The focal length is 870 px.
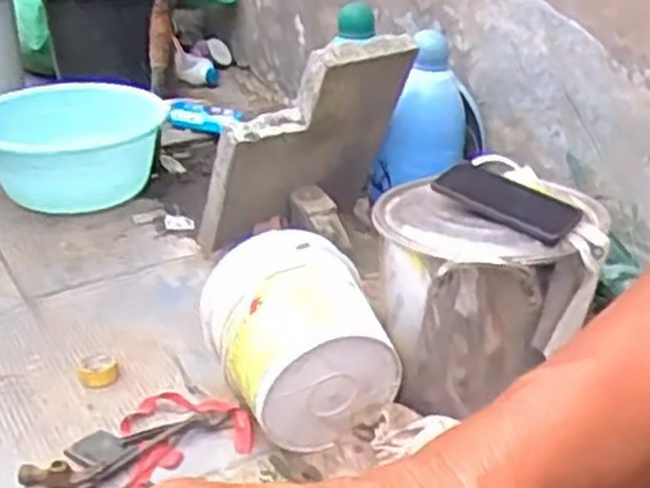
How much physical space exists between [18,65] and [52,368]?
103.3 cm

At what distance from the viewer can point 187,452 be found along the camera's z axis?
1.007 metres

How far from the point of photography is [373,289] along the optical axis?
1.199m

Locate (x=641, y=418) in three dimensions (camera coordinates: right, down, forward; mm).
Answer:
(93, 51, 250)

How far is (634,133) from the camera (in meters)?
1.202

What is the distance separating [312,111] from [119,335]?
1.377ft

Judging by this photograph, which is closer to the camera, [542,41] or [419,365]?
[419,365]

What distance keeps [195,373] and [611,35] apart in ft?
2.434

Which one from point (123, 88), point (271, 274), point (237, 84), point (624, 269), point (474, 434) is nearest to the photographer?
point (474, 434)

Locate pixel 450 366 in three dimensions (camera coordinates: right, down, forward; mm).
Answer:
(153, 150, 1054)

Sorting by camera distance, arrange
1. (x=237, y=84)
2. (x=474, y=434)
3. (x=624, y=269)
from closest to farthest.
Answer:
(x=474, y=434)
(x=624, y=269)
(x=237, y=84)

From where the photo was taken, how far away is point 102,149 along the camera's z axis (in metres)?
1.386

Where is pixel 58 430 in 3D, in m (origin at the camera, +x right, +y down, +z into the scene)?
(-0.315, 0.221, 1.041)

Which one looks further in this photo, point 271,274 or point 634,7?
point 634,7

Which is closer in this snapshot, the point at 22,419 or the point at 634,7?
the point at 22,419

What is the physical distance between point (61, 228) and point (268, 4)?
78.8cm

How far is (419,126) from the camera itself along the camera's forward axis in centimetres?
145.1

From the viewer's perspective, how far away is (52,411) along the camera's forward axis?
3.497ft

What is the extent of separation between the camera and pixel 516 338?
106.4cm

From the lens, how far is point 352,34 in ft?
5.130

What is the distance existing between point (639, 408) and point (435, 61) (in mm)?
1220

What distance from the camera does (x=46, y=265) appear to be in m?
1.334

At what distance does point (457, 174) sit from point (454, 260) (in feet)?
0.518
